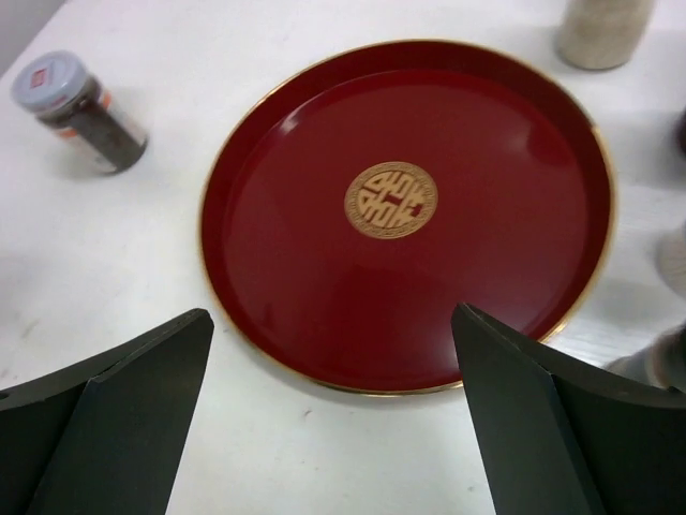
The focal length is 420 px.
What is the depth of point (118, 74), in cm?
48.2
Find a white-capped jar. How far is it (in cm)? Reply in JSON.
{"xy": [56, 88], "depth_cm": 33.2}
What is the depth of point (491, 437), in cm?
11.1
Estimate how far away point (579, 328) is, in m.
0.27
